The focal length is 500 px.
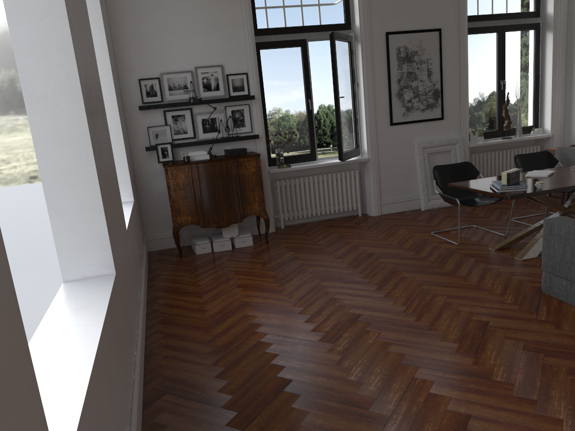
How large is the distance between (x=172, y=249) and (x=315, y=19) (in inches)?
152

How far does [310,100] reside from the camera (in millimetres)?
7327

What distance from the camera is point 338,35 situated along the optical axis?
6804 millimetres

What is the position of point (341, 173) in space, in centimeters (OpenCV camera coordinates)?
(82, -81, 758)

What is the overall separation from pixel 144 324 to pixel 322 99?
7408 mm

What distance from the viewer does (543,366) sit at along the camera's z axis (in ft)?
10.3

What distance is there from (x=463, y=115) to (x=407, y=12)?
1.78 m

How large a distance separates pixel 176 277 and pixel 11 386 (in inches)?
186

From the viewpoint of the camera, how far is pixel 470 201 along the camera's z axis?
19.9ft

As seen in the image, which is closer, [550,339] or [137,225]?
[550,339]

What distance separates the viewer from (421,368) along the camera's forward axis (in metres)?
3.27

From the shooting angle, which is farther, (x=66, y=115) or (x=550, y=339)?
(x=550, y=339)

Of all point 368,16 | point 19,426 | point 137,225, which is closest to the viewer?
point 19,426

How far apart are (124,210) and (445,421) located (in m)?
3.72

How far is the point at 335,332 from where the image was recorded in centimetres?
391

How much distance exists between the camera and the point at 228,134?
684cm

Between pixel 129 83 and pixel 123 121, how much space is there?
66cm

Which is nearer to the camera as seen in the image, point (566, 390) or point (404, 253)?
point (566, 390)

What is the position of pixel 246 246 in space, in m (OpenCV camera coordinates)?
(-0.55, 0.26, 6.66)

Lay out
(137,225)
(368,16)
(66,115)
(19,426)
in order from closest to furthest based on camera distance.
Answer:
(19,426), (66,115), (137,225), (368,16)

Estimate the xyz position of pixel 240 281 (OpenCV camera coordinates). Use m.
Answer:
(-0.50, 0.59, 5.31)

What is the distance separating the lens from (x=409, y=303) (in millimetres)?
4302

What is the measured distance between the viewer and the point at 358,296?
4.59 metres
